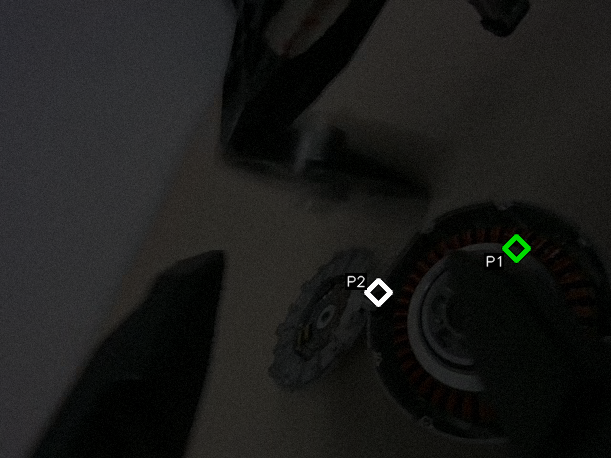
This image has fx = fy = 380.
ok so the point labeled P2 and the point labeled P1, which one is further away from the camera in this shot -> The point labeled P2
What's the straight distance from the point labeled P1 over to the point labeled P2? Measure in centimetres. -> 6.1 cm
